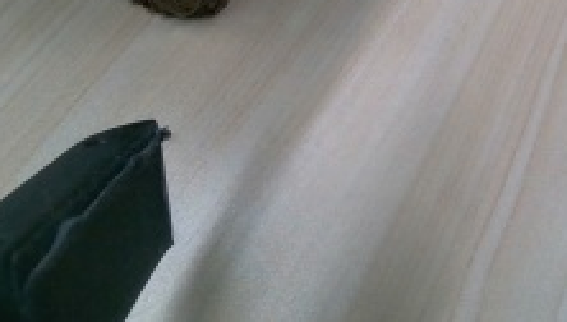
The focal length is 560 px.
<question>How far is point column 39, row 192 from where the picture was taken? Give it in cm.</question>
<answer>7.2 cm</answer>
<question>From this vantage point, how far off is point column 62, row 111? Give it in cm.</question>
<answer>14.5 cm</answer>
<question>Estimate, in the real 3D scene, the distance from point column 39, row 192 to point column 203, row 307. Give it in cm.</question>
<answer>6.5 cm</answer>
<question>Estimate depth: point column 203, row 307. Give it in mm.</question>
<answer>129 mm</answer>
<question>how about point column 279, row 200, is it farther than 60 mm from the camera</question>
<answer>Yes</answer>
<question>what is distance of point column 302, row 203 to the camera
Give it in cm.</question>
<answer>13.7 cm</answer>
